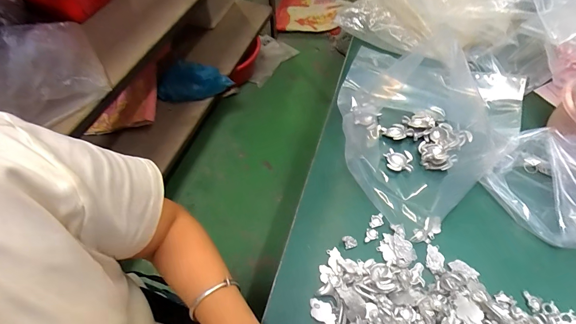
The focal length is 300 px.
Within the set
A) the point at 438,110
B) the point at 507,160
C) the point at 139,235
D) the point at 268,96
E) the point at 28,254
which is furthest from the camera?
the point at 268,96

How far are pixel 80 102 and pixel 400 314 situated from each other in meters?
0.792

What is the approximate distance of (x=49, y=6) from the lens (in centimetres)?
83.5

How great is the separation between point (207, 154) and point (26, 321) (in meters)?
1.152

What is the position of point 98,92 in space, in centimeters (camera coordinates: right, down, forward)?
(-44.4, -16.2, 70.6)

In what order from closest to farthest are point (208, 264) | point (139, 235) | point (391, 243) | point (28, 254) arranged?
point (28, 254), point (139, 235), point (208, 264), point (391, 243)

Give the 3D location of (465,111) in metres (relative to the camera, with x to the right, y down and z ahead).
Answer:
(0.314, -0.090, 0.535)

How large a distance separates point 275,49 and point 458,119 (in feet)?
4.098

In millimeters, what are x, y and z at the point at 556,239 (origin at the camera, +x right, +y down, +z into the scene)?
(357, 103, 402)

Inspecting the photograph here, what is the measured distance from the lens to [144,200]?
0.305m

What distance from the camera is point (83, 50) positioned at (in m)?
0.772

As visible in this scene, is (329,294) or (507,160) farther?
(507,160)

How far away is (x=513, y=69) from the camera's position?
587mm

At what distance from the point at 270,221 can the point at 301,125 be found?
0.492 metres

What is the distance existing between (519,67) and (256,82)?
44.82 inches

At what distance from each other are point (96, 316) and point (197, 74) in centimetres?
103.5

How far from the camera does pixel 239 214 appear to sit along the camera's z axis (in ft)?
4.171

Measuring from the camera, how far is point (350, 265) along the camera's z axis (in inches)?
15.41

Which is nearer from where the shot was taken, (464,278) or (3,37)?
(464,278)

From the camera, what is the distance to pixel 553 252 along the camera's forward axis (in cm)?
42.0

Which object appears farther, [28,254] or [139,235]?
[139,235]

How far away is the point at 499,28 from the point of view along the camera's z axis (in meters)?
0.591

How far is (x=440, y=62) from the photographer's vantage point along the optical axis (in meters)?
0.593
